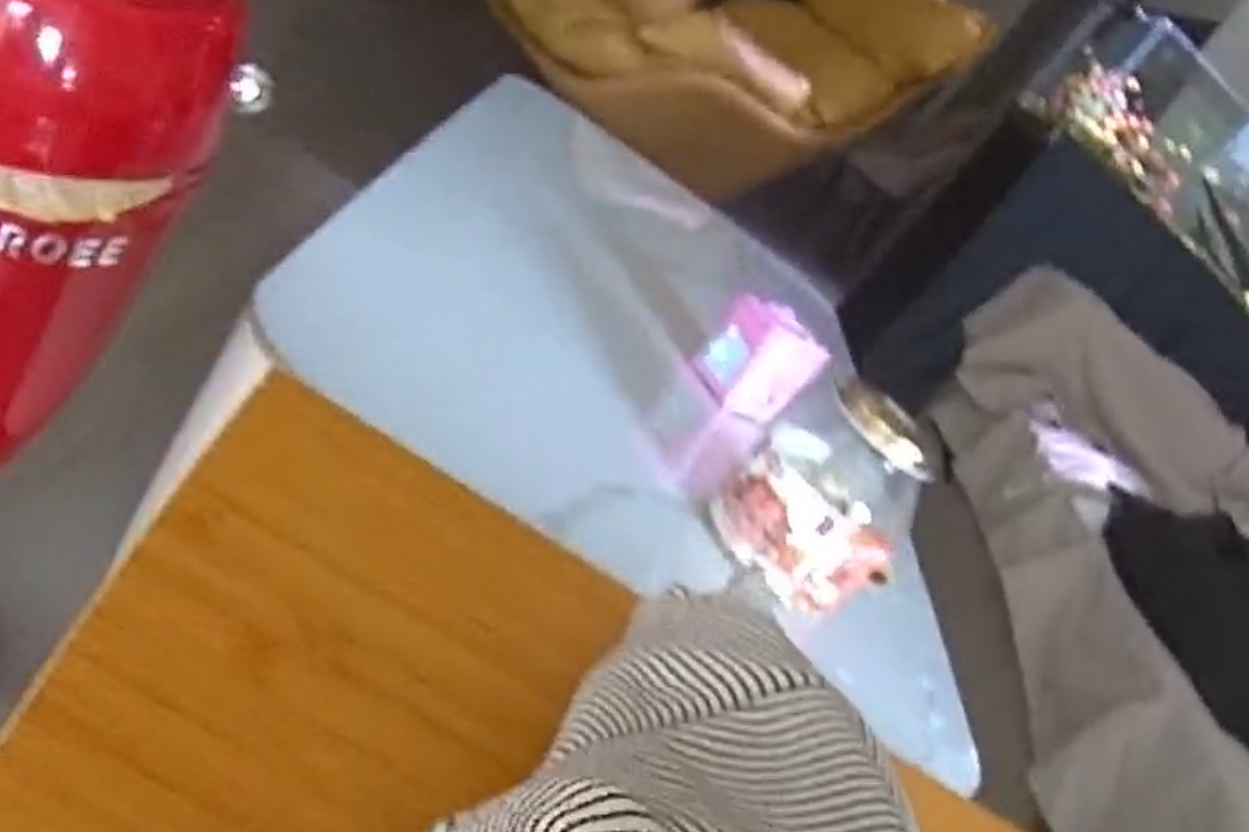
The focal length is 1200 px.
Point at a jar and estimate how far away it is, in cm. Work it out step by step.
Location: (813, 508)
Opposite edges: (764, 582), (903, 410)
Size in pixels = sqrt((903 - 764)^2 + (582 - 410)^2) = 221 px
Actual size: about 15.2 cm
Depth = focal length * actual size / size in pixels = 1200 * 15.2 / 221 = 82.5 cm
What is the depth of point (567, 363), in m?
0.91
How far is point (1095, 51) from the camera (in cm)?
236.6
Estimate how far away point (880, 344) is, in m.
2.53
